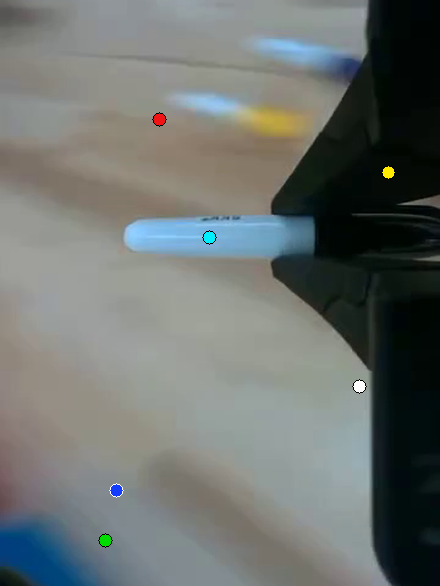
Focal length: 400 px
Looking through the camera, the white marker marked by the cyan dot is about 11.0 cm away.
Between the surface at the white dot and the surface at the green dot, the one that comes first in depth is the surface at the white dot.
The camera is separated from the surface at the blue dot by 22.6 cm.
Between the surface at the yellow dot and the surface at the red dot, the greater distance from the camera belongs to the surface at the red dot.
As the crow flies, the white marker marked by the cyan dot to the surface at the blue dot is 18.0 cm.
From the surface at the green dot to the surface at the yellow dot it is 24.0 cm.
